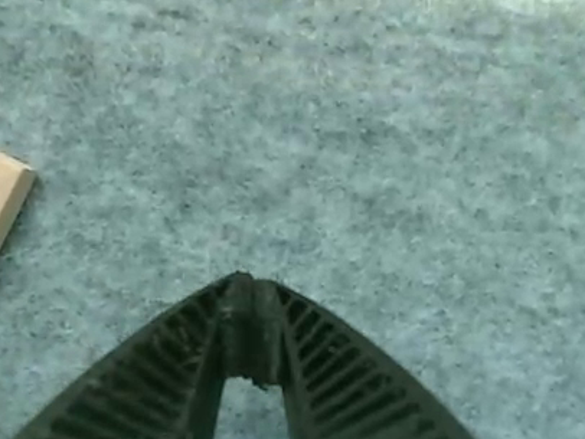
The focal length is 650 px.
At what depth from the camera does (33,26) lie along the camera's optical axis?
0.15 metres

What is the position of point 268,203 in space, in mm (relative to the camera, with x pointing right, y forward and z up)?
(-6, 153, 4)

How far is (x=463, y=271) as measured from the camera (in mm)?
152

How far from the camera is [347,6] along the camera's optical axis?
0.15 m

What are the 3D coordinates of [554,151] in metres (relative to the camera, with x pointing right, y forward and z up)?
(0.061, 0.152, 0.016)

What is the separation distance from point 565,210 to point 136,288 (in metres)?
0.10

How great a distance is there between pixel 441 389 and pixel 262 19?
9.6 cm

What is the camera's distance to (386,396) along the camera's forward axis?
0.311 feet

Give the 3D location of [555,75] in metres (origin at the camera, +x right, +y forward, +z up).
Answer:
(0.062, 0.151, 0.034)

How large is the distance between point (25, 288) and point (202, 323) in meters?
0.06

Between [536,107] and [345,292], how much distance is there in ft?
0.21

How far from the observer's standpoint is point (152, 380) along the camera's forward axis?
9.8cm

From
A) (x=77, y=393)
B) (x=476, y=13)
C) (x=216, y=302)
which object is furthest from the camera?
(x=476, y=13)

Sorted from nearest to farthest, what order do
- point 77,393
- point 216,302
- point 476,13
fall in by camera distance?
point 77,393 → point 216,302 → point 476,13

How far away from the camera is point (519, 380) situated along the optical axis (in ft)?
0.50

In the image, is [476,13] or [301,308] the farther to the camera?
[476,13]

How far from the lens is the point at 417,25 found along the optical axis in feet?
0.50

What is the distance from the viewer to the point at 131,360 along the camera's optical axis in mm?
102

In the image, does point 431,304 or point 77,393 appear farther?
point 431,304

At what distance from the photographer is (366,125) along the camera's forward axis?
0.501 ft

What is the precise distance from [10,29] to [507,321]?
0.14m

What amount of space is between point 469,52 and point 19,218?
113mm

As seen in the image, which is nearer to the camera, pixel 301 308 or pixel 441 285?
pixel 301 308
